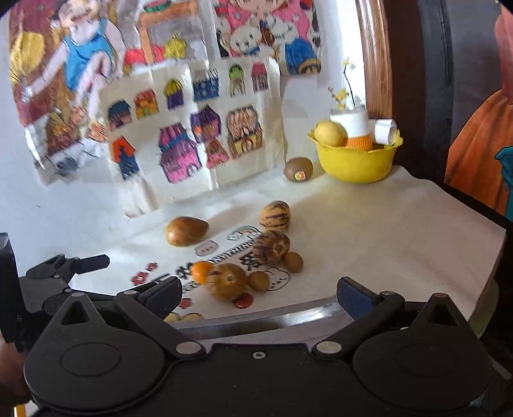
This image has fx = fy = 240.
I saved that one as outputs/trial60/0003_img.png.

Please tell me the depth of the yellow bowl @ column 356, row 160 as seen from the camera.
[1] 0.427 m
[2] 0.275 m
[1] 0.427 m
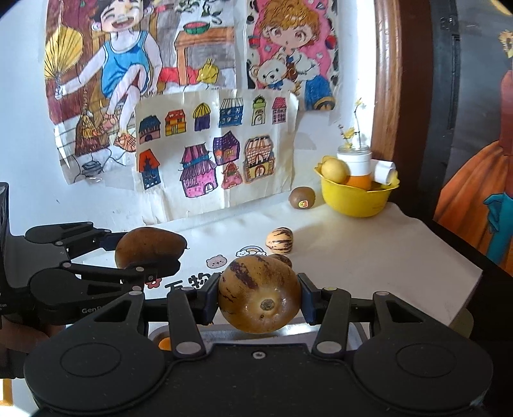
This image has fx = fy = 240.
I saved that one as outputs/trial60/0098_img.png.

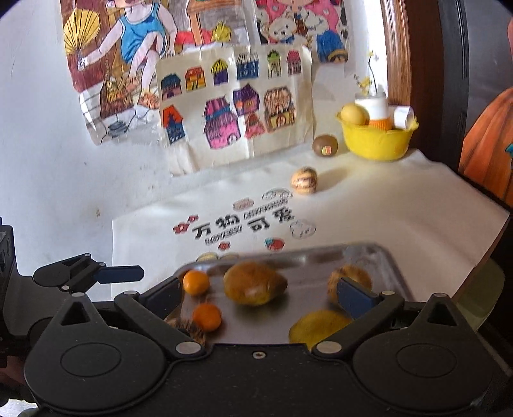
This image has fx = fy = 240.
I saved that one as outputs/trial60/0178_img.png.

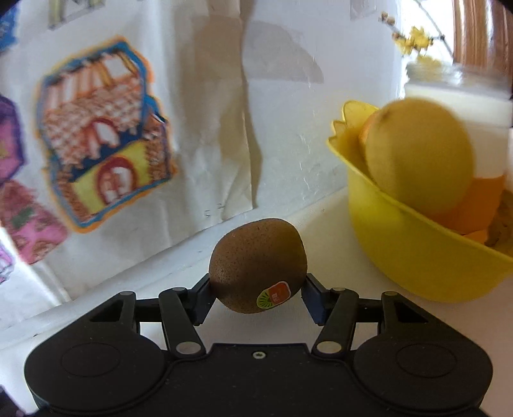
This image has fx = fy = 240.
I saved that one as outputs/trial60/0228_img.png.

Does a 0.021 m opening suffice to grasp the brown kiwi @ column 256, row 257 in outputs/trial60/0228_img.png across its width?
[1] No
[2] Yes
[1] No
